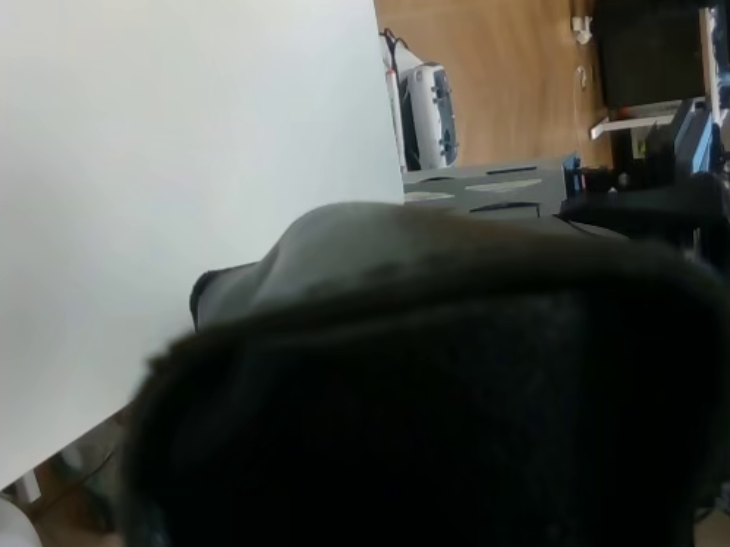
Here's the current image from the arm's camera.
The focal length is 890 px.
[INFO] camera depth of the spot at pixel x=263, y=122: 0.594 m
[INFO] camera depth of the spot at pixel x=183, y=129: 0.517 m
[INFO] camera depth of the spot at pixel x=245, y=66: 0.577 m
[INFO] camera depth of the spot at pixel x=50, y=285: 0.418 m
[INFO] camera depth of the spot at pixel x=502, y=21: 3.158 m
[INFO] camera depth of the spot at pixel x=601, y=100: 4.548 m
